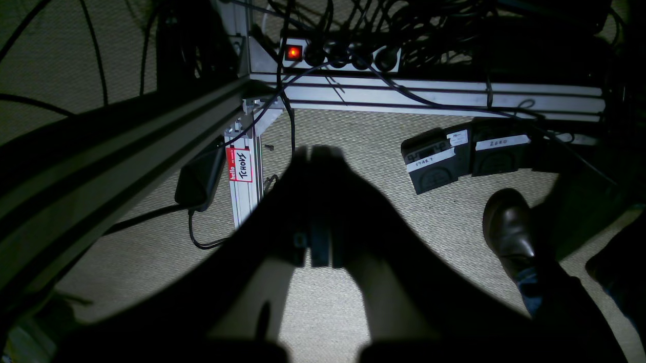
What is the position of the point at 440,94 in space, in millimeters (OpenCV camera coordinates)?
(207, -154, 493)

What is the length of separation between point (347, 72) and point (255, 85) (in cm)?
16.2

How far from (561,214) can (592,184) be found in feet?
0.344

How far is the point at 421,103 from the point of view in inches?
19.80

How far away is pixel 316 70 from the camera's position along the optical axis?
490 millimetres

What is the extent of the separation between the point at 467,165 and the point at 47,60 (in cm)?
91.2

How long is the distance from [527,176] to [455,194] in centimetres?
15.6

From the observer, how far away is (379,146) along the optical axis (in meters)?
0.597

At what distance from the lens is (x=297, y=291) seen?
791 millimetres

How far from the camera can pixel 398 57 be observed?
1.552ft

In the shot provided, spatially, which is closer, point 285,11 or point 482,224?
point 285,11

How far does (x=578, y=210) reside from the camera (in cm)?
63.4

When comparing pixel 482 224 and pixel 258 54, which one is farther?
pixel 482 224

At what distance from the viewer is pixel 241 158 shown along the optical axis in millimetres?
563

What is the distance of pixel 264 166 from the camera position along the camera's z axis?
2.044 feet

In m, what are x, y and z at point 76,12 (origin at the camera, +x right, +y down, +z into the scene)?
(-0.486, -0.335, 0.549)

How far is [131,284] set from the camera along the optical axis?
2.788 feet

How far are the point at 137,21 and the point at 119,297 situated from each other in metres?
0.800

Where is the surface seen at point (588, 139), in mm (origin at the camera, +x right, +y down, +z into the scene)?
(481, -76, 498)

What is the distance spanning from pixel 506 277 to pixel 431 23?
2.265 ft
